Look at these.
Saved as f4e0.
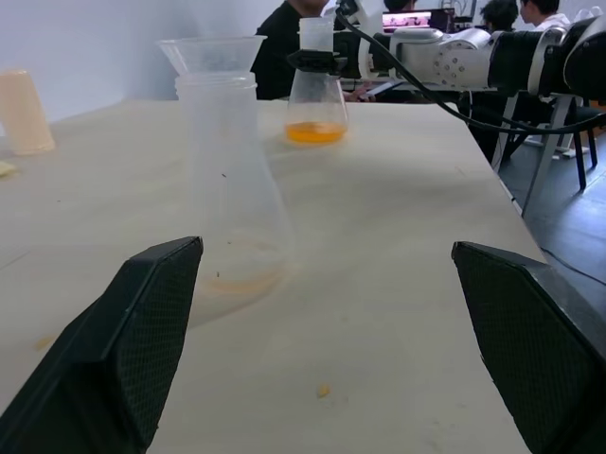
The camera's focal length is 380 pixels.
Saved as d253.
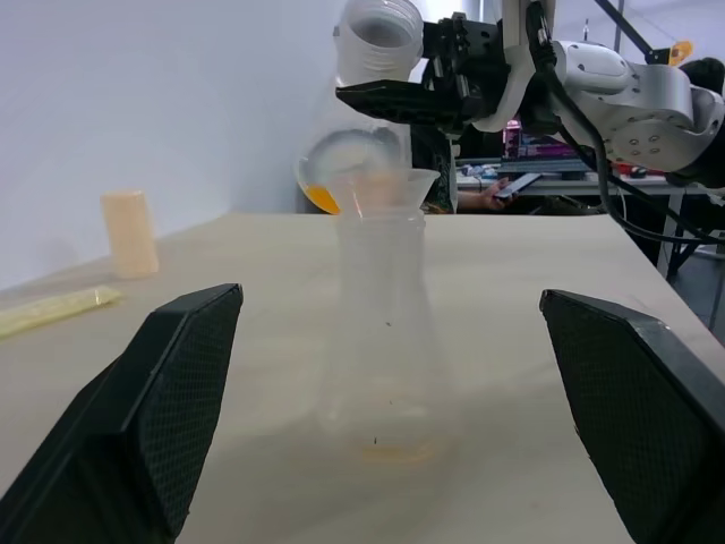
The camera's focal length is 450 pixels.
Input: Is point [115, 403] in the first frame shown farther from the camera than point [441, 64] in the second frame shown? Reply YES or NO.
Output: NO
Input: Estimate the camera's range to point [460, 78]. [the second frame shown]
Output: 275 millimetres
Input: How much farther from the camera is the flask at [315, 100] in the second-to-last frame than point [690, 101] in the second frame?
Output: 182 millimetres
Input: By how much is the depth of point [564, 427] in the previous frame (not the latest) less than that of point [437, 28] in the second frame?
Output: 224 millimetres
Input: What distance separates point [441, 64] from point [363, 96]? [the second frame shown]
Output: 55 millimetres
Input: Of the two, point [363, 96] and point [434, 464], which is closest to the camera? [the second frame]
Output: Point [434, 464]
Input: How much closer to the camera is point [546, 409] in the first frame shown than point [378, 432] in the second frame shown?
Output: 186 millimetres
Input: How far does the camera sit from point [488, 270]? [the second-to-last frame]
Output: 86 millimetres
